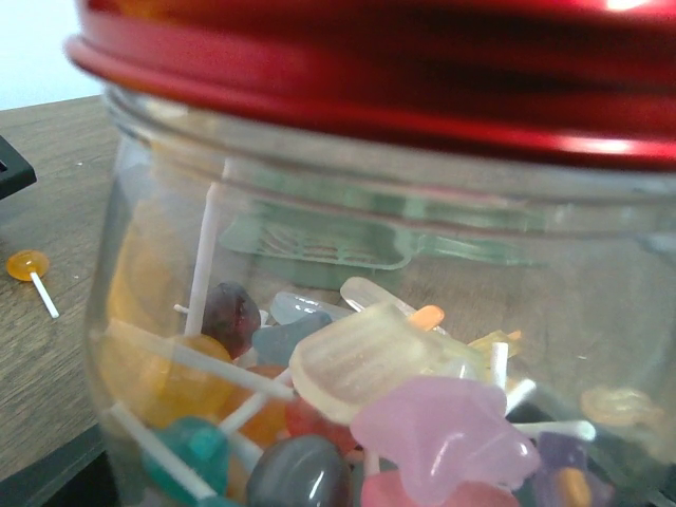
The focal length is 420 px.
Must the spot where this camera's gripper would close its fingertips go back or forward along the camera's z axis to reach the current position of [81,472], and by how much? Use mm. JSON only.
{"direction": "back", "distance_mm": 38}

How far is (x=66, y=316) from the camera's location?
0.570 feet

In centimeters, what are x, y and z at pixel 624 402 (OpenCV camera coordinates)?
(11.9, 6.1, 17.2)

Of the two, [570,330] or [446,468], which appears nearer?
[446,468]

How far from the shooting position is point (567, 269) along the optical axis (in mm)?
265

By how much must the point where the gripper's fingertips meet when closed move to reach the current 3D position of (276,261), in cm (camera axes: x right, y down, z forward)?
(-3.7, -3.2, 13.3)

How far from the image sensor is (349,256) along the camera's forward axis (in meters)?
0.241

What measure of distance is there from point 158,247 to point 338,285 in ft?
0.333

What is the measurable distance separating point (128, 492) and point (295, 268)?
162mm

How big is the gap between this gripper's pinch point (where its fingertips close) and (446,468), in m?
0.033

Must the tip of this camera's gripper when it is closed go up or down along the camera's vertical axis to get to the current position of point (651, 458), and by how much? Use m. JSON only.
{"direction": "down", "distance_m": 0.042}

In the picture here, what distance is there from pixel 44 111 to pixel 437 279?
0.436m

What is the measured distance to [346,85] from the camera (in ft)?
0.789

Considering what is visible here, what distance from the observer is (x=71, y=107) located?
44.5 centimetres

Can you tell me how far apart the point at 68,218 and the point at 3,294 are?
0.246 ft

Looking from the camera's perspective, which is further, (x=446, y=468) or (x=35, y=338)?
(x=35, y=338)

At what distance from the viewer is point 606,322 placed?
22.1 centimetres

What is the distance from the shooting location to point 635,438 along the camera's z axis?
159mm

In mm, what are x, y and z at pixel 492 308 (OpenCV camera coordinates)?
(80, 27, 219)

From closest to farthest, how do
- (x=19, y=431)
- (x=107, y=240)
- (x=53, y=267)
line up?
(x=19, y=431), (x=53, y=267), (x=107, y=240)

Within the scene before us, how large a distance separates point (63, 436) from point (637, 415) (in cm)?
21.2

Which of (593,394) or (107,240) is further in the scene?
(107,240)

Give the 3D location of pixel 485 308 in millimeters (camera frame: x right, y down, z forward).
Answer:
(75, 27, 218)

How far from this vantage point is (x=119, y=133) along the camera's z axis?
1.233 ft

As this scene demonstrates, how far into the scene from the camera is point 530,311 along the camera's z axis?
0.222m

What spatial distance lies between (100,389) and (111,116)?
0.373 meters

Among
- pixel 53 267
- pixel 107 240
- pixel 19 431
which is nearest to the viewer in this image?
pixel 19 431
